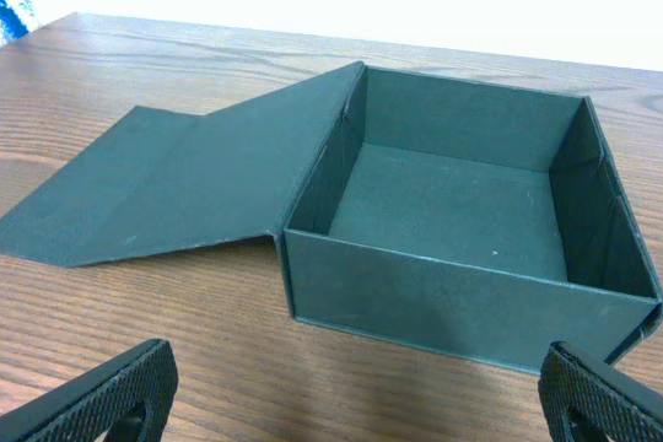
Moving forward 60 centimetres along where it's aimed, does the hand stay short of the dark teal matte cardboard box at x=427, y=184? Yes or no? No.
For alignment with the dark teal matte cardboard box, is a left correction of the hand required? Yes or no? No.
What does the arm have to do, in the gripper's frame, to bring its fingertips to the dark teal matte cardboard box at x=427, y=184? 6.3 centimetres to the right, 5.1 centimetres down, 25.5 centimetres forward.
